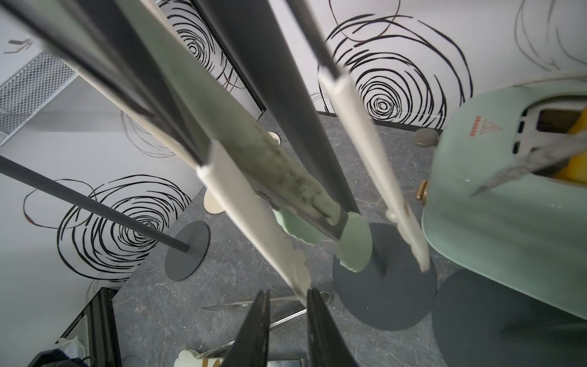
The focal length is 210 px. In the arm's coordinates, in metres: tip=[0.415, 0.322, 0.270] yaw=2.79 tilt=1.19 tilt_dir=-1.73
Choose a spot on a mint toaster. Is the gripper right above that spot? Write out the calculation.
Mint toaster: at (508, 190)
Spot straight below the gripper: (370, 341)
Error right in the picture ≈ 0.143 m
Error up in the picture ≈ 0.075 m
Picture right, in the arm's axes = (cos(yaw), sin(yaw)) = (cos(2.79), sin(2.79)) = (-0.939, 0.344)
Picture up, in the arm's axes = (-sin(yaw), cos(yaw)) = (-0.344, -0.939)
Move = error right · picture right + error up · picture up = 0.143 · (-0.939, 0.344) + 0.075 · (-0.344, -0.939) = (-0.160, -0.021) m
New position = tip + move = (0.415, 0.322) + (-0.160, -0.021) = (0.255, 0.301) m
Length of the move = √((-0.160)² + (-0.021)²) = 0.161 m
Lined up (within 0.02 m)? 0.161 ≥ 0.02, so no
